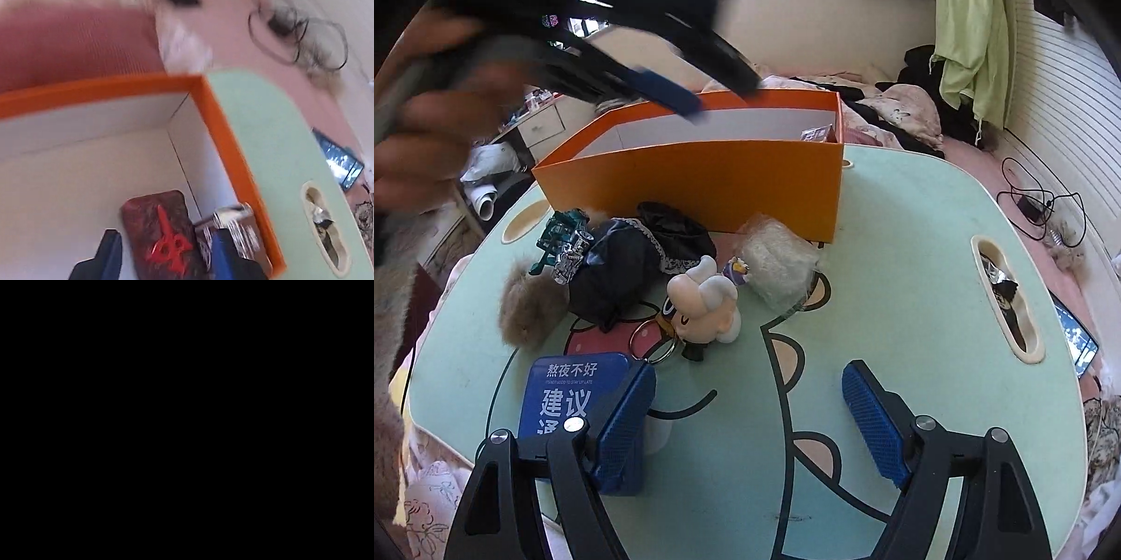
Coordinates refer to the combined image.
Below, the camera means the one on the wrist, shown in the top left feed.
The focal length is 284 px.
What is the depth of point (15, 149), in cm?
16.1
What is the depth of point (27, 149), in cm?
16.8
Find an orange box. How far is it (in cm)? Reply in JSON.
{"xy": [213, 110], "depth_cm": 16.4}
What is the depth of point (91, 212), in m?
0.176
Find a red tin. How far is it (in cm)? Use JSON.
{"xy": [167, 261], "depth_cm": 14.7}
